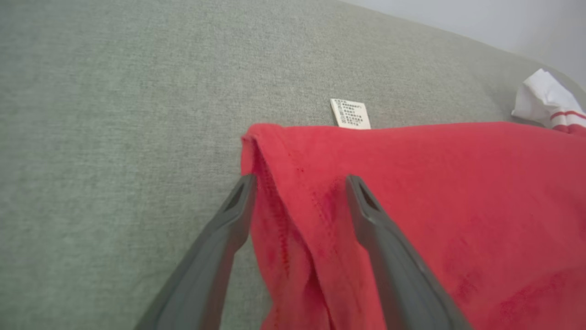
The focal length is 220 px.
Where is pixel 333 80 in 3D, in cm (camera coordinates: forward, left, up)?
(16.3, -3.0, 6.9)

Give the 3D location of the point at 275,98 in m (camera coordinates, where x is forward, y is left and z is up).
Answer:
(0.140, 0.011, 0.048)

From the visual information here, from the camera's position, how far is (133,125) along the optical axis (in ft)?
0.356

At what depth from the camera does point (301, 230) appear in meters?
0.097

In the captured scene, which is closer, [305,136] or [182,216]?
[182,216]

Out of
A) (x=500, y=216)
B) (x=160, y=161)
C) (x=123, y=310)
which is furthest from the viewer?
(x=500, y=216)

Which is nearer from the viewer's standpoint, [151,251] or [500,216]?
[151,251]

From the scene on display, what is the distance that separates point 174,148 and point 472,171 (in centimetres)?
17.5

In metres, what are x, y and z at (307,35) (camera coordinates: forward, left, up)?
(0.180, -0.012, 0.114)

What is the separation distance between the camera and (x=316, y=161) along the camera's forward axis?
11.6cm

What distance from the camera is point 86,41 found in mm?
121

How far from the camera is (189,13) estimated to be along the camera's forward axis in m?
0.153

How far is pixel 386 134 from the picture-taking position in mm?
134

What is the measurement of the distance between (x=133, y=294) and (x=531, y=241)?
21.3 cm

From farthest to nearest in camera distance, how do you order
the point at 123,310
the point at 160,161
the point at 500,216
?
the point at 500,216, the point at 160,161, the point at 123,310

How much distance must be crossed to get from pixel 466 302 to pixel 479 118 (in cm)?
17.2

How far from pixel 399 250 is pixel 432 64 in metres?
0.236

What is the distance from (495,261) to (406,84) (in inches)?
5.77

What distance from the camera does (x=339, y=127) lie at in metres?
0.132

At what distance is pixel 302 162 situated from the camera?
11.2cm

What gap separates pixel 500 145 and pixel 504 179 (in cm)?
2.5

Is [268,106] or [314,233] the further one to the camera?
[268,106]

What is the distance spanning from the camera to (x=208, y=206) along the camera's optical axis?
0.339 ft
